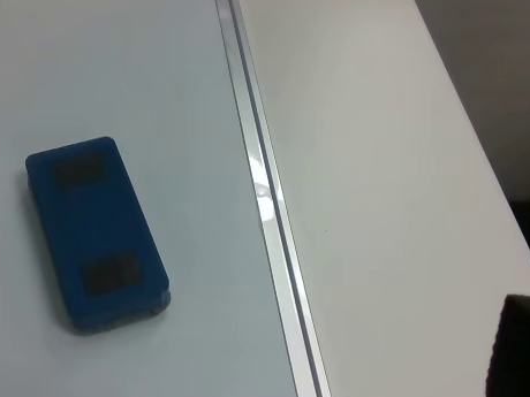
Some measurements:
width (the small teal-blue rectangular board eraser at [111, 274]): 5.2 centimeters.
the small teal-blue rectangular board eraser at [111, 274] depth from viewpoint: 34.8 centimeters.
